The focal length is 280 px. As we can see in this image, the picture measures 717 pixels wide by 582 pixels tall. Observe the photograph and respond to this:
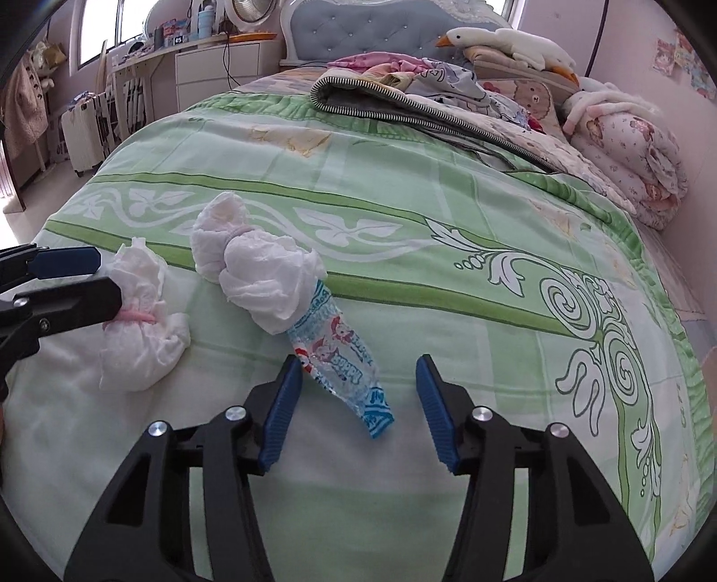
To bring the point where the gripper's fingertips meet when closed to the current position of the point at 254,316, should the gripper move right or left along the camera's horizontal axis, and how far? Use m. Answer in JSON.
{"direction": "left", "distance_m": 0.049}

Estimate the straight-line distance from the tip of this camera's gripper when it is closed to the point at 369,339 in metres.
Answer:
0.016

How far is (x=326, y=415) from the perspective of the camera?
0.362ft

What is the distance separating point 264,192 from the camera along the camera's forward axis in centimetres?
20.2

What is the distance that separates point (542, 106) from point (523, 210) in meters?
1.037

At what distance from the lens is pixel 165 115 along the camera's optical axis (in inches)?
58.53

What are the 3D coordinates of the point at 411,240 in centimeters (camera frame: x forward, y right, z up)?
(19.6, 3.7, 3.7)

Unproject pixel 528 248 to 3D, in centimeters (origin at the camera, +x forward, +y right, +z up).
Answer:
(22.8, 16.1, 4.0)

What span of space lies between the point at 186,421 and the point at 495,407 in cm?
15.0

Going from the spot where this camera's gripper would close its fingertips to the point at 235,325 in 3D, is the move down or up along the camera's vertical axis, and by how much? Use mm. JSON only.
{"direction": "up", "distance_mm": 19}

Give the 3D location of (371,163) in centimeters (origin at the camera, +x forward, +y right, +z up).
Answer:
(26.7, 1.1, 13.3)

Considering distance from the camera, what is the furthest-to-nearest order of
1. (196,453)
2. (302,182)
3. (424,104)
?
(424,104)
(302,182)
(196,453)

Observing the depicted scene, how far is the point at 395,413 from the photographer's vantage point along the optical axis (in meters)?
0.115

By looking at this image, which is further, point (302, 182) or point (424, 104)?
point (424, 104)

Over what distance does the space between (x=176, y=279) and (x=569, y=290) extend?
0.310 metres

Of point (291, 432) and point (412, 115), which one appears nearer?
point (291, 432)

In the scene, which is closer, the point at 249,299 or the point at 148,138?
the point at 249,299

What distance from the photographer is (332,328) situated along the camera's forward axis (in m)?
0.118

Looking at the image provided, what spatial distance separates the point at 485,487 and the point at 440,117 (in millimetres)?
494

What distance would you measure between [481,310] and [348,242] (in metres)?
0.098

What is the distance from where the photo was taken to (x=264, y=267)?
0.387ft

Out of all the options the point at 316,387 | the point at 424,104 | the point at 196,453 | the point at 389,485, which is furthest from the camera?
the point at 424,104

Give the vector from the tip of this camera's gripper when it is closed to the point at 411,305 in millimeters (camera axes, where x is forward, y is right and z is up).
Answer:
(27, 28, 28)

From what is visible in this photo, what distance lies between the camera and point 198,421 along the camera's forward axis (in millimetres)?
95

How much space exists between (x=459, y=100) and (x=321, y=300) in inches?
26.19

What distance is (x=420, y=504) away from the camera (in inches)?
3.48

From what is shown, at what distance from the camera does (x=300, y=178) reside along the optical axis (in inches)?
8.74
